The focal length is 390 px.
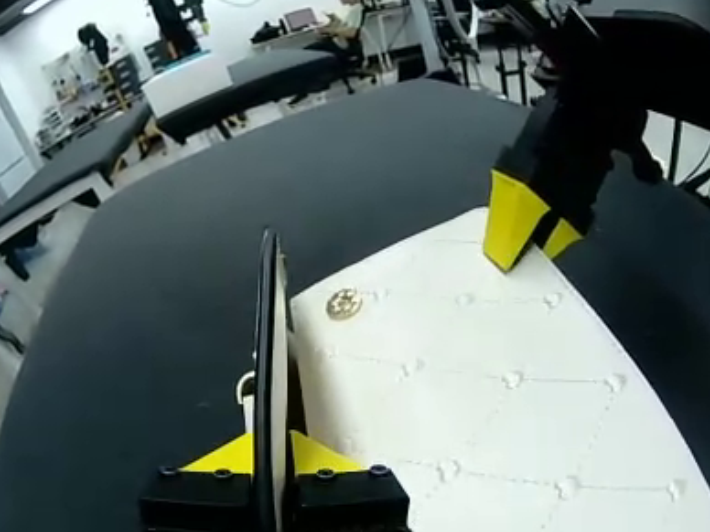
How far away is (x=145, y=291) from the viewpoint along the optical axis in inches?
13.37

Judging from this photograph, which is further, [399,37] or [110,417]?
[399,37]

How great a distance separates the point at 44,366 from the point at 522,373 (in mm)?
396

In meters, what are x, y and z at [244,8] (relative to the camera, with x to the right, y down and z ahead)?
(-1.216, -3.389, 4.077)

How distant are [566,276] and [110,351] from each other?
1.206ft

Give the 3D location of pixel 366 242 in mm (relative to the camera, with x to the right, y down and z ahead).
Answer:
(10, -20, 323)

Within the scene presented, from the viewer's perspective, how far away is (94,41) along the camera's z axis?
11.225ft

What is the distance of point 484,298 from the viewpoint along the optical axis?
0.563ft

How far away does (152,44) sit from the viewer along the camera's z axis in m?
3.838

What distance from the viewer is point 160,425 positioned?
21.3 cm

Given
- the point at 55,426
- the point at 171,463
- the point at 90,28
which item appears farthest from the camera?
the point at 90,28

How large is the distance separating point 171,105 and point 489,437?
4.984 ft

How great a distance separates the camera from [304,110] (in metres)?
0.711

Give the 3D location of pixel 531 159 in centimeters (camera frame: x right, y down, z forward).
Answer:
(8.0, -4.7, 15.6)

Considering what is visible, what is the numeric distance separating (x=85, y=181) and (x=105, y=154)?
5.07 inches

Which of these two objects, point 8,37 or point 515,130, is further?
point 8,37

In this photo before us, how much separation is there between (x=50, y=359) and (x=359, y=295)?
1.058ft

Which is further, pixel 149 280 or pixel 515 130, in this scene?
pixel 515 130

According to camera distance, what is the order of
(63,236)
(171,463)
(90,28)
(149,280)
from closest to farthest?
(171,463) < (149,280) < (63,236) < (90,28)

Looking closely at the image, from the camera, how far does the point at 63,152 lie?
182.9 centimetres

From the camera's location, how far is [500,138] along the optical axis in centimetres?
43.8

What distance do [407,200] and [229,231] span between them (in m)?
0.185

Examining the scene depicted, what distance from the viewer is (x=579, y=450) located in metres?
0.105
